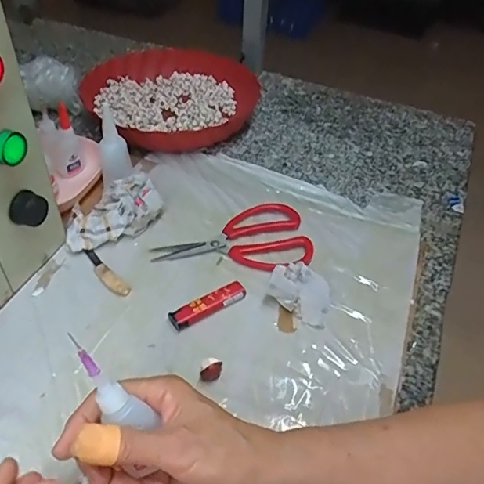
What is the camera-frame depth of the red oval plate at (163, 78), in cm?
70.4
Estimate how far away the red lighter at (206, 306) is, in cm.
45.6
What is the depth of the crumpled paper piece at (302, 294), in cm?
45.4
